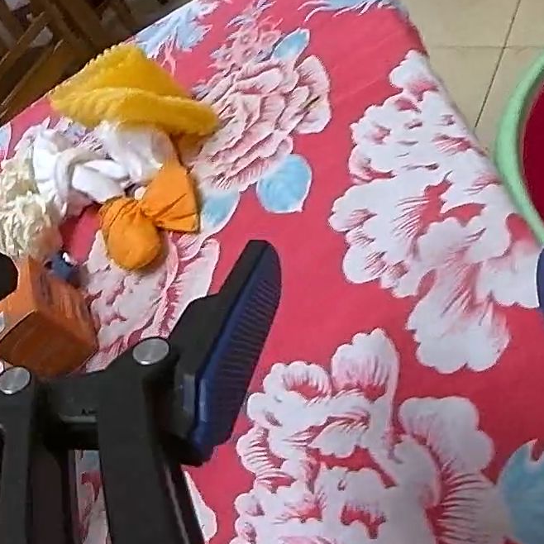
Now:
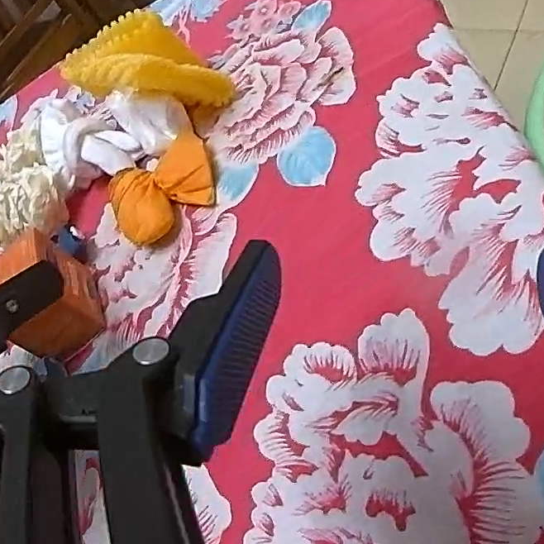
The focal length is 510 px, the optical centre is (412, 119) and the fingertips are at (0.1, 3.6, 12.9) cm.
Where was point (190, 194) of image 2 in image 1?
[175, 221]
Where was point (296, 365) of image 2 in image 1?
[275, 382]
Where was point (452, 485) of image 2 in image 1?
[421, 496]
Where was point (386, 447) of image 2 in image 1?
[358, 460]
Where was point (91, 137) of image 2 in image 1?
[81, 167]
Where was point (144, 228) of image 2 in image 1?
[132, 254]
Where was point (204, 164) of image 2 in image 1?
[188, 192]
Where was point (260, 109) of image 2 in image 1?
[241, 138]
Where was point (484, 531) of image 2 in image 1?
[452, 539]
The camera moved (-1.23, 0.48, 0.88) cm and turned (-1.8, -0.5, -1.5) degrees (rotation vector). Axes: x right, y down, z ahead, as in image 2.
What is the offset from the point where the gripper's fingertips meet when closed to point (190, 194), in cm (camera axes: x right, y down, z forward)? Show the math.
In image 1: (175, 221)
Lens distortion: too large to triangulate
Depth ~ 25.0 cm
Right of the camera ~ -11.8 cm
Down from the camera ~ 4.0 cm
From the fingertips = (right, down, depth) - fingertips = (-11.8, 4.0, 25.0) - (0.1, 3.6, 12.9) = (-11.9, 0.4, 12.1) cm
Between the fingers? no
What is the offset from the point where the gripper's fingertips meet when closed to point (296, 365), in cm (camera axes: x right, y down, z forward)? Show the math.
In image 1: (275, 382)
Lens distortion: too large to triangulate
Depth ~ 17.9 cm
Right of the camera ~ -4.5 cm
Down from the camera ~ 9.6 cm
From the fingertips = (right, down, depth) - fingertips = (-4.5, 9.6, 17.9) - (0.1, 3.6, 12.9) = (-4.6, 6.0, 5.0) cm
Between the fingers? no
